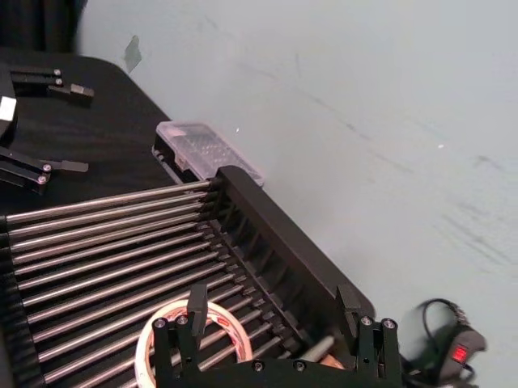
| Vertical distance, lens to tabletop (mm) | 270 |
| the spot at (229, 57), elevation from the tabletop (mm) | 156 |
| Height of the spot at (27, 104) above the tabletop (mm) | 0 |
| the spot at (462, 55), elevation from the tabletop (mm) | 272 |
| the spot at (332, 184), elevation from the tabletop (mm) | 103 |
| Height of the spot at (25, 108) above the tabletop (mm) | 0 |
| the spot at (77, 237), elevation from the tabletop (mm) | 35 |
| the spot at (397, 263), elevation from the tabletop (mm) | 81 |
